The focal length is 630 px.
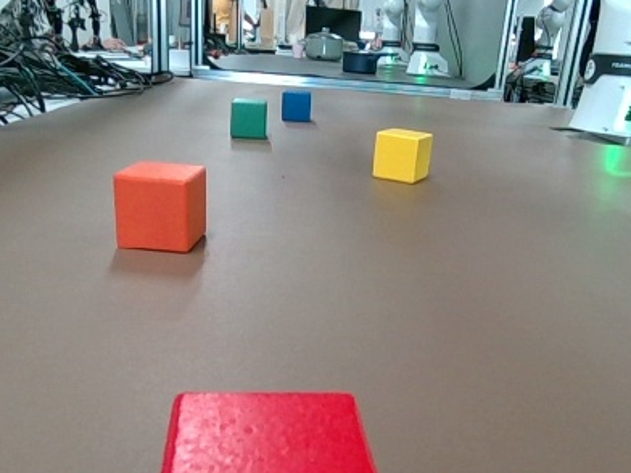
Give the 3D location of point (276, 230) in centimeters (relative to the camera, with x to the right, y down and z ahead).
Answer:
(-3.0, -0.4, 47.9)

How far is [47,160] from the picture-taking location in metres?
0.672

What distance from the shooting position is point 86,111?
3.546ft

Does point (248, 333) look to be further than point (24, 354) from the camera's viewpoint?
Yes

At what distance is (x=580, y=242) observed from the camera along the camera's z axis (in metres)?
0.508

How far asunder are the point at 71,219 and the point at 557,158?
2.380ft

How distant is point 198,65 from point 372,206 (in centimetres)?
207.4

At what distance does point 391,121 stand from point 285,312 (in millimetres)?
945

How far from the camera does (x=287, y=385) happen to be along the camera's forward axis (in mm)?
260

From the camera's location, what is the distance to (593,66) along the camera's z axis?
120.0 centimetres

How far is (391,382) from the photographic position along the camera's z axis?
269 mm

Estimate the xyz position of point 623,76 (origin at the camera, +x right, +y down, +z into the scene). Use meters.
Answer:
(0.560, -0.289, 1.153)

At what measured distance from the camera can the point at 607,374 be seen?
28.9 centimetres

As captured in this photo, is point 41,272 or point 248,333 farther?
point 41,272

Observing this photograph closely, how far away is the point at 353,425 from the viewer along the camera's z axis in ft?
0.501

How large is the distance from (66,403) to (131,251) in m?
0.186

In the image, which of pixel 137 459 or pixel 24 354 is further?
pixel 24 354

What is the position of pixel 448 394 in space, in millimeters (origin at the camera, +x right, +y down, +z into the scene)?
(57, 68, 261)

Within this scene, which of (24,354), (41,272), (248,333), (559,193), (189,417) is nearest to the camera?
(189,417)

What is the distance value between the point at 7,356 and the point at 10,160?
451mm

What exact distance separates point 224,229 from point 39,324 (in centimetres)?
19.2

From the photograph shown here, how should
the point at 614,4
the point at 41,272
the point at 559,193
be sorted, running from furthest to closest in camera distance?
the point at 614,4 → the point at 559,193 → the point at 41,272

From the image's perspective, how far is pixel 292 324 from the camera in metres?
0.319
